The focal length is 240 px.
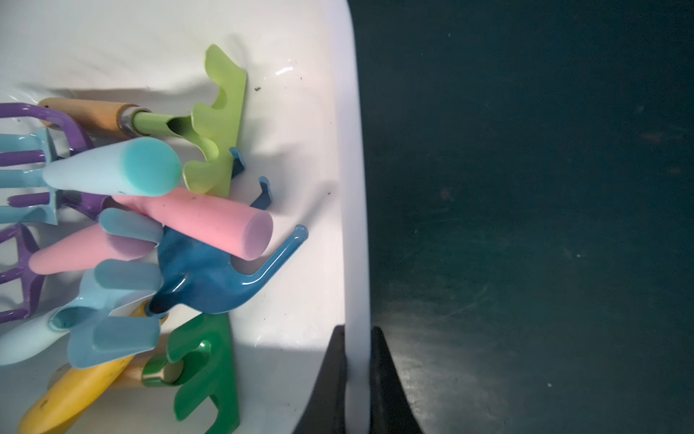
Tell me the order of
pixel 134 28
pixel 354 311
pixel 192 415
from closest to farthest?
pixel 354 311 → pixel 134 28 → pixel 192 415

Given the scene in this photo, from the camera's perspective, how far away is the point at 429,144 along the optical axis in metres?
0.137

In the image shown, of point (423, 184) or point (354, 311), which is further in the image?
point (423, 184)

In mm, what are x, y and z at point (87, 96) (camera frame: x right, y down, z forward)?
(-180, -74, 168)

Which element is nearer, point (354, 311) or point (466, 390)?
point (354, 311)

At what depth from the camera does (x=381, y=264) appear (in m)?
0.144

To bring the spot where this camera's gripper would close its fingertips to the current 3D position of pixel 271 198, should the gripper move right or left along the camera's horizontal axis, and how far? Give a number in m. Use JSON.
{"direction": "left", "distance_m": 0.045}

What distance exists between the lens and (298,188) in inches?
5.67

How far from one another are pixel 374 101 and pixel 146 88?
0.147 metres

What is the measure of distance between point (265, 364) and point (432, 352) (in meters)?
0.103

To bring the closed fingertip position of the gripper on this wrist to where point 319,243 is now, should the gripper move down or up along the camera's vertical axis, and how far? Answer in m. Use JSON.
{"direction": "up", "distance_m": 0.032}

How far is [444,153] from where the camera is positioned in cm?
13.5

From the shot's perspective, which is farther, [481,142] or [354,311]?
[481,142]

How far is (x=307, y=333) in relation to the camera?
14.8 centimetres

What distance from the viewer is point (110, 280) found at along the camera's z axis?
11.9 cm

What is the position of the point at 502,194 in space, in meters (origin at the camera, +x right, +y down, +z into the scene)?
(0.084, -0.008, 0.130)

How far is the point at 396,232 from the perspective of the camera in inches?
5.58

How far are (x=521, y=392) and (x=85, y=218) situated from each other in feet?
0.933

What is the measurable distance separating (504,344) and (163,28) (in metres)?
0.234

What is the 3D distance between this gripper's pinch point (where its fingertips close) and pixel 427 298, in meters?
0.064

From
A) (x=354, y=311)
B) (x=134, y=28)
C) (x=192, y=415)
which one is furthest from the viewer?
(x=192, y=415)

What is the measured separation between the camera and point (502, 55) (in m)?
0.128

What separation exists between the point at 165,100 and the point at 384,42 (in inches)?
5.61

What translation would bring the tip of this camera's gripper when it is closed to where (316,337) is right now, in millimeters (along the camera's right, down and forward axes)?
(-18, 20, 50)

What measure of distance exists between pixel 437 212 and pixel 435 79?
6.9 centimetres

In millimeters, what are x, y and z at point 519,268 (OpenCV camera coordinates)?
(92, 29, 129)

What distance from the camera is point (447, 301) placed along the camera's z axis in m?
0.137
